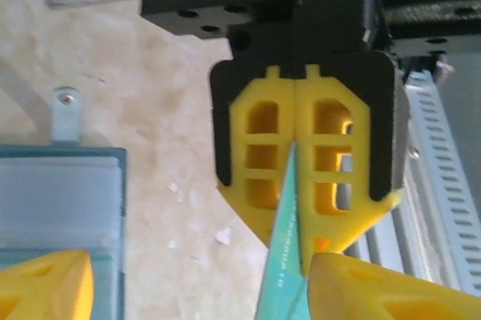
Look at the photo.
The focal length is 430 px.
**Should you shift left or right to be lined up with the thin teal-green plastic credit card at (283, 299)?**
right

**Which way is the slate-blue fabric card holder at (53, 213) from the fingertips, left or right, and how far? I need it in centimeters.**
left: 11.0 cm

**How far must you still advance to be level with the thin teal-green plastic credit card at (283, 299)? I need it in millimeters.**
12 mm

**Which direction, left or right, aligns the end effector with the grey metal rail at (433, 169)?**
right

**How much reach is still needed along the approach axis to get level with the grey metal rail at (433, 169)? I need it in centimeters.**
28.2 cm

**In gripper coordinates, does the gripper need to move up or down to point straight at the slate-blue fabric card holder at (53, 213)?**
down

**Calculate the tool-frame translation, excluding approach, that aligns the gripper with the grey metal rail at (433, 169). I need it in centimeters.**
right: 22.7 cm, down: 15.4 cm

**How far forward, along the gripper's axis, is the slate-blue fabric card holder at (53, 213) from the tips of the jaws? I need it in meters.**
0.186 m

